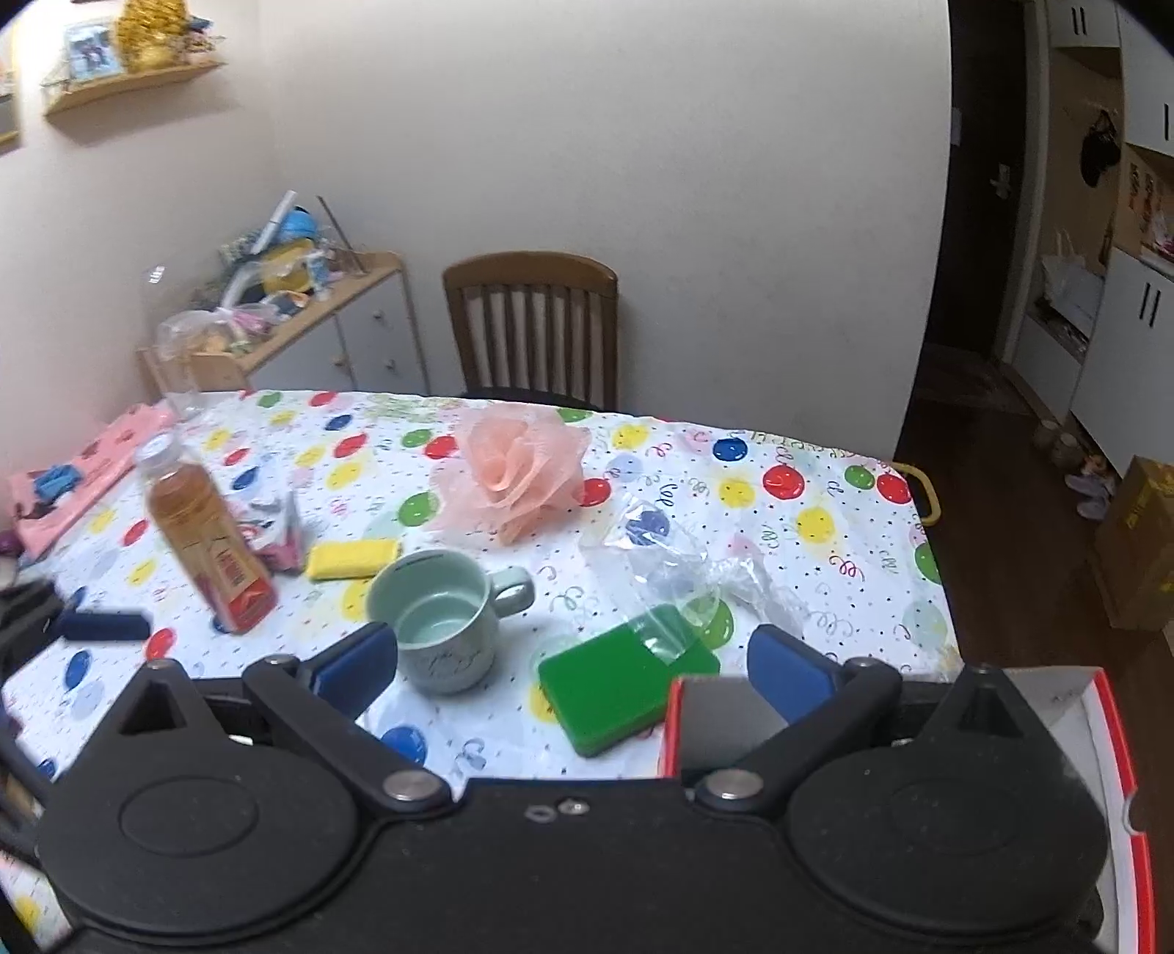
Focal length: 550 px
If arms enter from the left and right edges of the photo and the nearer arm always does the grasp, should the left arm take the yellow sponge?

Yes.

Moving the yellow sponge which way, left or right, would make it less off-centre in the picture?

Right.

